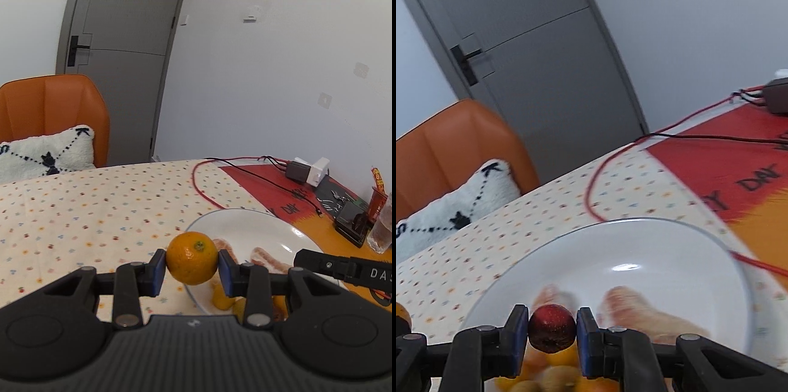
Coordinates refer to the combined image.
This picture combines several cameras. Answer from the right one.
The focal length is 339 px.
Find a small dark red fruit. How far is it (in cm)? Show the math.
Position in the image: (552, 326)
Edge pixels: (551, 304), (551, 354)
Apparent size = 354 - 304 = 50 px
True size ≈ 2.0 cm
Distance from the camera = focal length · true size / apparent size = 339 · 2.0 / 50 = 13.6 cm
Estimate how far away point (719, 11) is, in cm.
71.4
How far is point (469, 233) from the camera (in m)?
0.500
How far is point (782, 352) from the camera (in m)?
0.157
